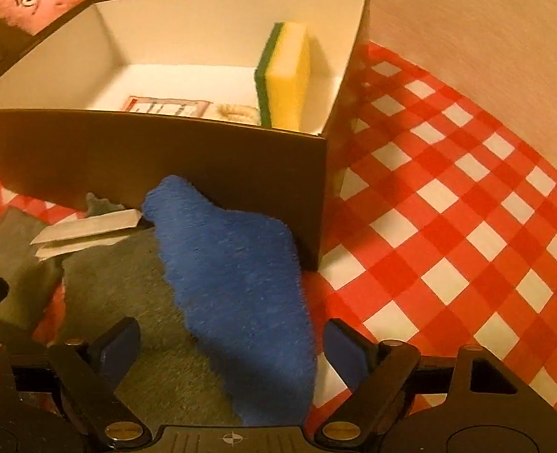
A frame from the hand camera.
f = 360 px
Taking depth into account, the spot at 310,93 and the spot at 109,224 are 239 millimetres apart.
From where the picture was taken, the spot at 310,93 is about 364 millimetres away.
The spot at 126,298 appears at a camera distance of 192 millimetres.
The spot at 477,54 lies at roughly 323 millimetres from the camera.
